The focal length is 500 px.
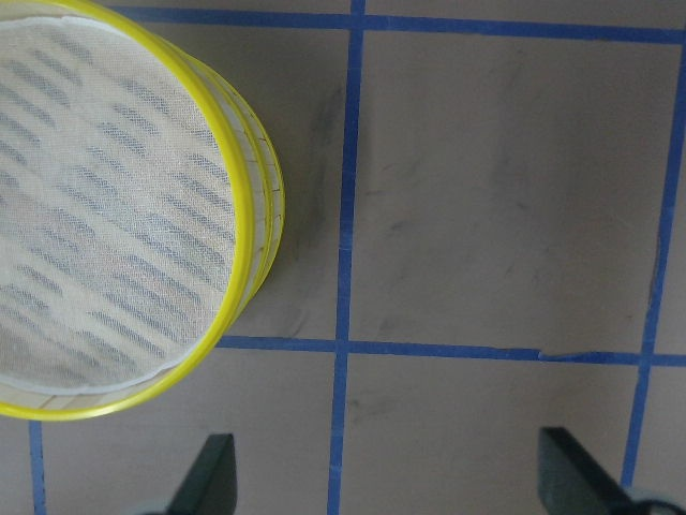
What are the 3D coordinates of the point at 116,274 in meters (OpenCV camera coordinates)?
(-0.136, 0.012, 0.290)

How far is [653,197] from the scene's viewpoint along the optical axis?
1.197 feet

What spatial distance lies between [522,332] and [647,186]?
0.463 ft

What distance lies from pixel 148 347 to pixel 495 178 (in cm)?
26.2

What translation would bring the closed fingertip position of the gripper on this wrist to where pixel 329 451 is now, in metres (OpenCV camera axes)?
(-0.027, 0.099, 0.241)

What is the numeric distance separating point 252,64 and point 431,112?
0.132 metres

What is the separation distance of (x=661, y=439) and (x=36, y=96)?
50.2cm

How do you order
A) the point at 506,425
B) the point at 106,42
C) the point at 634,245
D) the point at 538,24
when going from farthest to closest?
the point at 506,425, the point at 634,245, the point at 538,24, the point at 106,42

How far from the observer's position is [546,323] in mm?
381

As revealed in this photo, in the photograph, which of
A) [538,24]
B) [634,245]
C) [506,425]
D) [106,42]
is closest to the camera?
[106,42]

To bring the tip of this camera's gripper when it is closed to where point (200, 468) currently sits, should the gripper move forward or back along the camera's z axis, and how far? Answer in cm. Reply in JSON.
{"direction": "back", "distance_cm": 3.7}

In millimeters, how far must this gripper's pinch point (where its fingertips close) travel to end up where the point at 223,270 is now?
161

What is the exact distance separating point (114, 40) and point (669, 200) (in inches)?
15.10

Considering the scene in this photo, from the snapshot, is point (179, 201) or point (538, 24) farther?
point (538, 24)

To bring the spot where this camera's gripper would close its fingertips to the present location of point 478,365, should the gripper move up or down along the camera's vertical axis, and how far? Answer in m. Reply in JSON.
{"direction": "down", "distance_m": 0.027}

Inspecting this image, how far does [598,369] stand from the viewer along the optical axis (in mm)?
387

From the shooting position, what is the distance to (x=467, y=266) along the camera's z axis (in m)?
0.374

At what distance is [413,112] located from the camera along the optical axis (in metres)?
0.356

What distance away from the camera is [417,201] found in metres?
0.367

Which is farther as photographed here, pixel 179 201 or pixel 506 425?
pixel 506 425

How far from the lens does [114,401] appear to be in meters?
0.262

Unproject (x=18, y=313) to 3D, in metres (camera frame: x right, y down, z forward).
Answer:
(-0.196, 0.035, 0.292)

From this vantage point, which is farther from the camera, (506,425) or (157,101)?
(506,425)

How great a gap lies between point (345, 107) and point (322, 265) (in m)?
0.117

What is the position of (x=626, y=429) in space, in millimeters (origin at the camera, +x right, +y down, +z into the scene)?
(222, 141, 395)

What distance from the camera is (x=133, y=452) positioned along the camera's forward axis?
402 millimetres

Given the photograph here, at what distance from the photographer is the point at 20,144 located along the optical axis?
0.909 ft
